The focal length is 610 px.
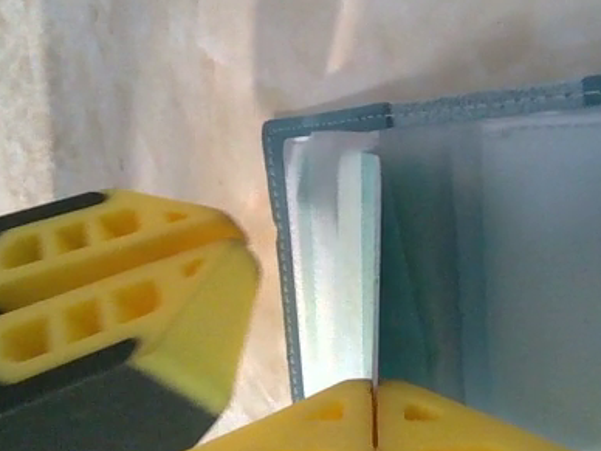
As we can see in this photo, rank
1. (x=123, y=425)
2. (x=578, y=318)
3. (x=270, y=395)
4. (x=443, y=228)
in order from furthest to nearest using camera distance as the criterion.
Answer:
1. (x=270, y=395)
2. (x=123, y=425)
3. (x=443, y=228)
4. (x=578, y=318)

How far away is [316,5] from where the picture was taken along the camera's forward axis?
5.60 inches

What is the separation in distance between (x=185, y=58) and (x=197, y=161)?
0.115ft

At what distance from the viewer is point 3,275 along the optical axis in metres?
0.152

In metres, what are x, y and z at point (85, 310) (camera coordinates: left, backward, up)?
(0.047, -0.143, -0.019)

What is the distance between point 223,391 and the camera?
0.149 m

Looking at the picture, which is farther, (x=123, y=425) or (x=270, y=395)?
(x=270, y=395)

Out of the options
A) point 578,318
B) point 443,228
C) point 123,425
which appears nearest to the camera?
point 578,318

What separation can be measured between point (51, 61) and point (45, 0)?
32 millimetres

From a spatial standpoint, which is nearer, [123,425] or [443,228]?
[443,228]

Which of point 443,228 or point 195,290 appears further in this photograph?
point 195,290

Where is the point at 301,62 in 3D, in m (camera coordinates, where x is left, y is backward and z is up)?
(0.000, -0.152, 0.041)

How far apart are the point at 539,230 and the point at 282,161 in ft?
0.277

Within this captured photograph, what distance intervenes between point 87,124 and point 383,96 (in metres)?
0.219

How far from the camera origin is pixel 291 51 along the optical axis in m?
0.154

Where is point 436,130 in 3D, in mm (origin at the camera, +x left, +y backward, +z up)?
(-26, -114, 18)

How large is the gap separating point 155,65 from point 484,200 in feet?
0.519

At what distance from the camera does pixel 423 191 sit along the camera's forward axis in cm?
11.8

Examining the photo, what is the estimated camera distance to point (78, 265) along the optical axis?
0.503ft

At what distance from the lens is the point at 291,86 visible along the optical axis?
0.516 feet

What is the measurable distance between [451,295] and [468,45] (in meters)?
0.047

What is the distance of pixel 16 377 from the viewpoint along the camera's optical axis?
0.131 metres

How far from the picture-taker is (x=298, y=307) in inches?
6.74
